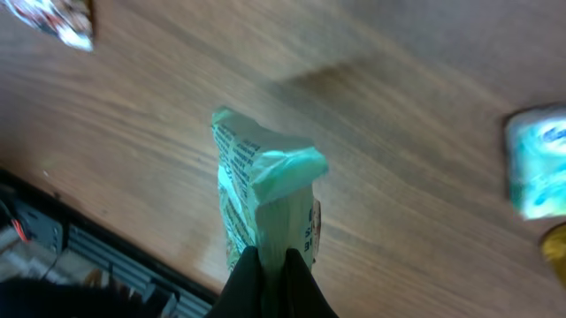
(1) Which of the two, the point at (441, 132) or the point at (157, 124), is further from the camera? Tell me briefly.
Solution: Looks like the point at (157, 124).
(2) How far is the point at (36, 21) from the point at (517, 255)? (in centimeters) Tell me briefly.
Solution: Somewhere around 45.9 cm.
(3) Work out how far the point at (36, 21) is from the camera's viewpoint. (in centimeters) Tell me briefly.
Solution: Depth: 24.5 cm.
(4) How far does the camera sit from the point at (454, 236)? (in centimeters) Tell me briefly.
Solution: Roughly 25.0 cm from the viewpoint.
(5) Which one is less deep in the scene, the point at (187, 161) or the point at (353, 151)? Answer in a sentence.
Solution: The point at (353, 151) is nearer the lens.
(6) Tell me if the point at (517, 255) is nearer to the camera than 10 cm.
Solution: No.
